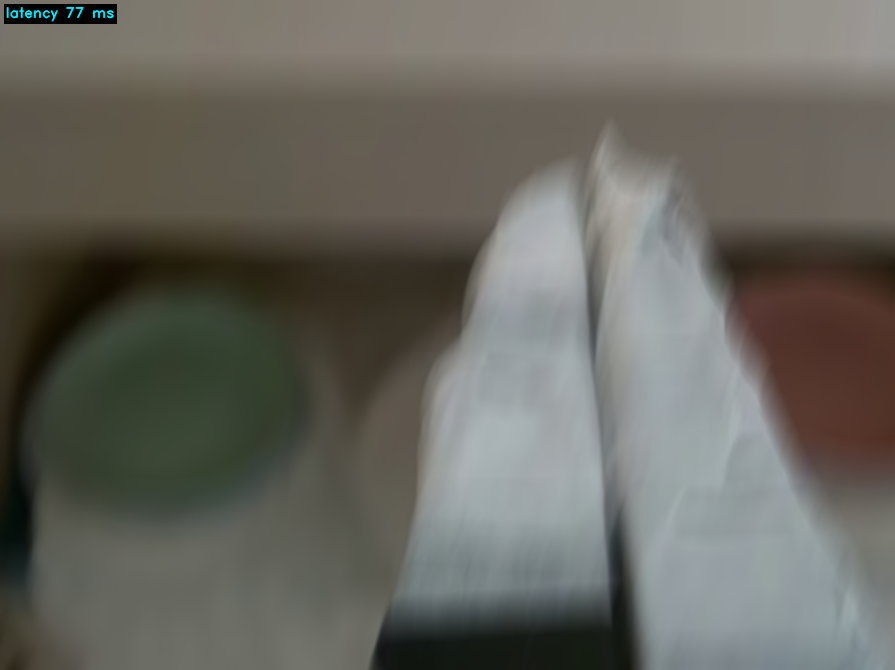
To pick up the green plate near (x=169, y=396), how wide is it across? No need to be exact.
19 cm.
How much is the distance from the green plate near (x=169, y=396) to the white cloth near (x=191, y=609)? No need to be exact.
17 cm.
